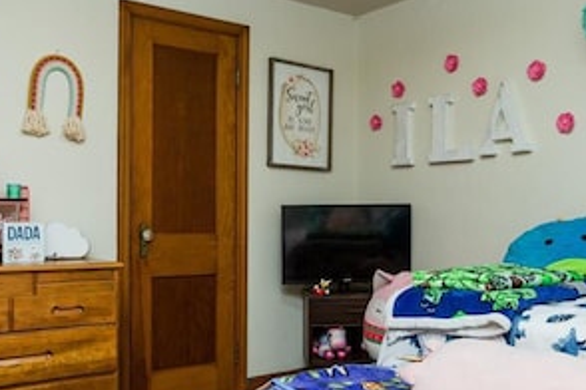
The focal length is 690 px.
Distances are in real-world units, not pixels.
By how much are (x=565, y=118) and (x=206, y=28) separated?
1954mm

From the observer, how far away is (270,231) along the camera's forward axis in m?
4.12

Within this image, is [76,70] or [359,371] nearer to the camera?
[359,371]

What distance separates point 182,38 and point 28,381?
6.54 ft

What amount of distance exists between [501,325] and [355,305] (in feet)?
4.38

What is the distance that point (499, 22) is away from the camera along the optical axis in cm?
367

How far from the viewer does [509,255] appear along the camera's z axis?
3252mm

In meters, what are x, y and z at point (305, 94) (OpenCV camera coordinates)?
(0.08, -0.62, 4.32)

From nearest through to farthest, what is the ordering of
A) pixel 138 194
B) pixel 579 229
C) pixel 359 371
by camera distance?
pixel 359 371 → pixel 579 229 → pixel 138 194

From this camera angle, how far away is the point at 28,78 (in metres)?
3.28

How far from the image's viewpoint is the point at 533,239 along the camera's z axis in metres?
3.18

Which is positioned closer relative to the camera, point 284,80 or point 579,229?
point 579,229

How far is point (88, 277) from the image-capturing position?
2.89 metres

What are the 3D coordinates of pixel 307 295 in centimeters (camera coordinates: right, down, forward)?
(8, 55, 376)

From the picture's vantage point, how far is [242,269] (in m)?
3.98

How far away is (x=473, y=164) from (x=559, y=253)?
85 centimetres

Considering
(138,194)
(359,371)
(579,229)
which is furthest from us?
(138,194)

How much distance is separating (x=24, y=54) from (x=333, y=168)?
1.98 meters

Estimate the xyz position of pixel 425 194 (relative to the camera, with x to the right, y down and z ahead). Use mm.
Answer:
(771, -1, 4040)

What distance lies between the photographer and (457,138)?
3855 mm

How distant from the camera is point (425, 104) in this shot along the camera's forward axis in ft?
13.3

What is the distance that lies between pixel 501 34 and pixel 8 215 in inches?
102
